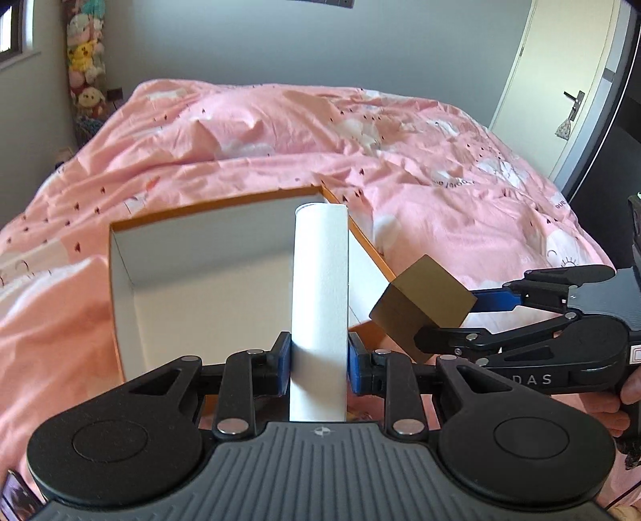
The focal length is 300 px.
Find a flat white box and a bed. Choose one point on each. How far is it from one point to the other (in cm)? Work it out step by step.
Flat white box: pixel (320, 289), depth ≈ 13.7 cm
Bed: pixel (400, 168), depth ≈ 54.3 cm
Gap across the image ≈ 25.4 cm
Depth gap = 54.3 - 13.7 = 40.6 cm
Straight-line distance = √(gap across the image² + depth gap²) = √(25.4² + 40.6²) = 47.9 cm
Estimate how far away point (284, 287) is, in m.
0.40
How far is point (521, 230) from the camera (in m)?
0.44
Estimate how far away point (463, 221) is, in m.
0.43
